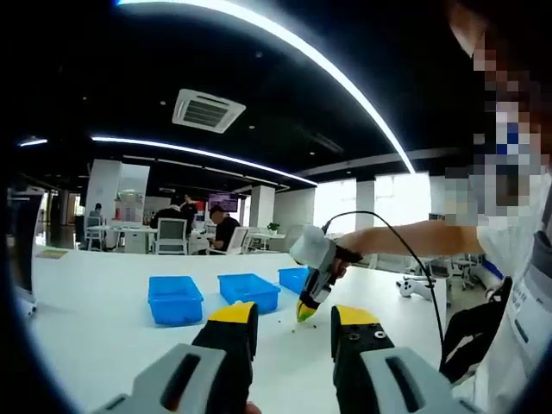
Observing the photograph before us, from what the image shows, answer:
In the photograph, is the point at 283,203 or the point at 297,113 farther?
the point at 283,203

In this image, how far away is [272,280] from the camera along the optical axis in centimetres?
69.4

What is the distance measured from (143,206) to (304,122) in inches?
136.04

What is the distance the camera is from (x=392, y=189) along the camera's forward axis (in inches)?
153.82

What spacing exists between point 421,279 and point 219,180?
543.6 cm

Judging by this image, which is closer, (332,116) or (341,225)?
(332,116)

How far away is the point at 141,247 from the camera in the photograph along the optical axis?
2.194 meters

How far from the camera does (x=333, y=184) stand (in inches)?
193.12

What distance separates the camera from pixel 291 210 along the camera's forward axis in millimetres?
5420

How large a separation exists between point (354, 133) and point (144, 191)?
4.221 meters

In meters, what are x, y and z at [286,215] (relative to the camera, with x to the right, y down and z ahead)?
(-0.069, -0.176, 5.492)

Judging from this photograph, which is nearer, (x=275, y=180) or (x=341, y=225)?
(x=341, y=225)

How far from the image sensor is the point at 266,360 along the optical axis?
0.752 feet

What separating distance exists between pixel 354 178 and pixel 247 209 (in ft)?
10.416

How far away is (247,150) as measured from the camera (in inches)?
143.49

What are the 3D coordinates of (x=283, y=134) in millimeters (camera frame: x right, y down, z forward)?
(-104, -1554, 3036)

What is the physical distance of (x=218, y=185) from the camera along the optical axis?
5171mm
